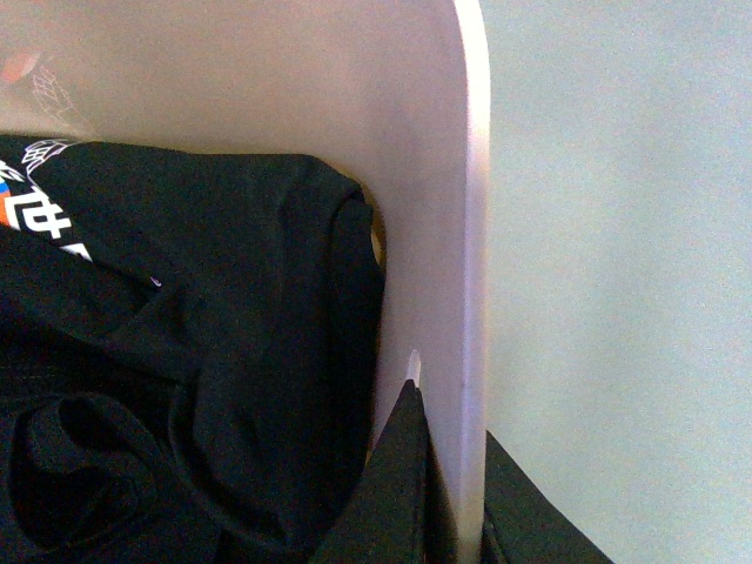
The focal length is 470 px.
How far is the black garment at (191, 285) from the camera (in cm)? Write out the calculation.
True span ≈ 17.0 cm
Edges: (191, 155), (191, 518)
Apparent span = 518 − 155 = 363 px
Distance from the camera = focal length × true span ÷ apparent span = 470 × 17.0 ÷ 363 = 22.0 cm
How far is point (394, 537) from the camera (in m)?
0.06
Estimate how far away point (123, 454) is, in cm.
21.8
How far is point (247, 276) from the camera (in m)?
0.20
